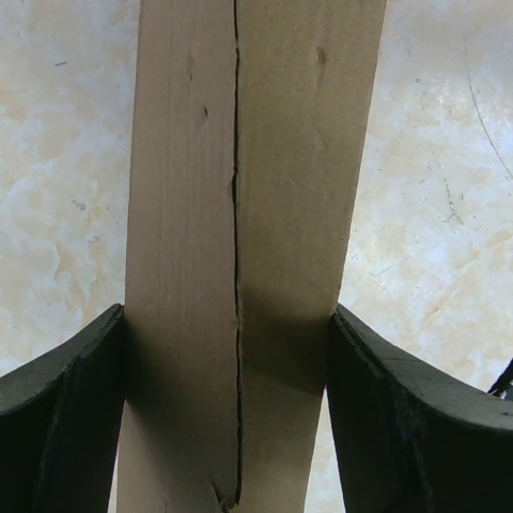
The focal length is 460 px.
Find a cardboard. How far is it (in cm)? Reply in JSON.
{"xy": [262, 111], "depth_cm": 10.7}
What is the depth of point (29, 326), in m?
0.336
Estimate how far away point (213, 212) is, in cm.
10.4
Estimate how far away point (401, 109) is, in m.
0.285
